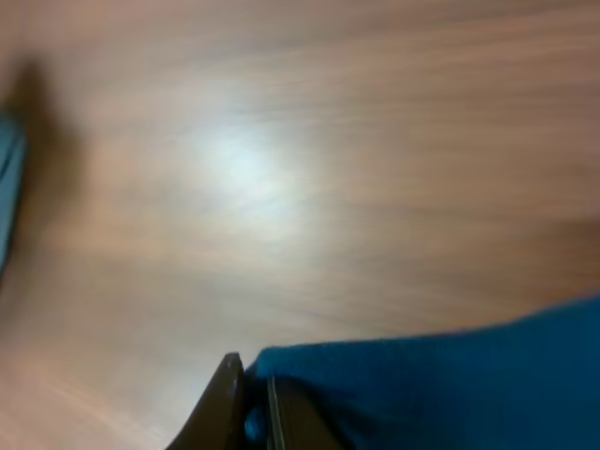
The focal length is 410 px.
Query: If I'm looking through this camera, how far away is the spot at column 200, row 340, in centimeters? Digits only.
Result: 28.7
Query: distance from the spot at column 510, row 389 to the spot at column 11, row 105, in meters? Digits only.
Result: 0.501
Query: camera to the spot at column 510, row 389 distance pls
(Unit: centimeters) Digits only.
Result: 20.3
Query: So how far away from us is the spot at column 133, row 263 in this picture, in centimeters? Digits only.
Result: 31.9
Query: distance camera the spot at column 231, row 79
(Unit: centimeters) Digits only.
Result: 28.0
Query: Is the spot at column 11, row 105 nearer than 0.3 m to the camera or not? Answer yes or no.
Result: No.
